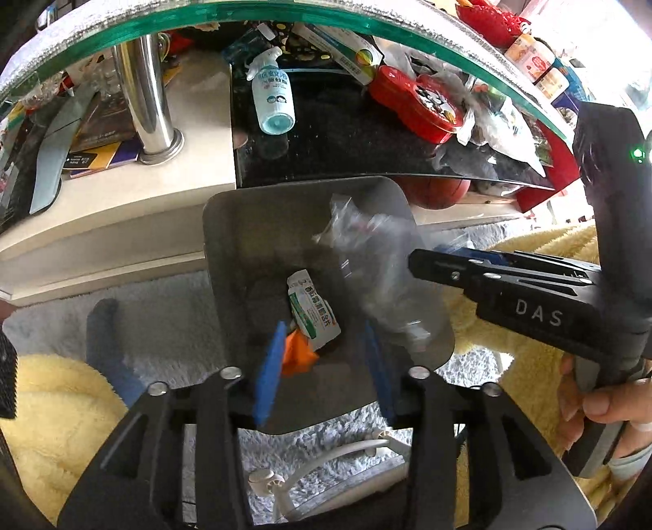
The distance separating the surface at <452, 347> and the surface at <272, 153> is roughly 10.2 in.
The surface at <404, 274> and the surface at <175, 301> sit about 13.5 in from each other.
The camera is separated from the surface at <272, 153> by 9.3 in.
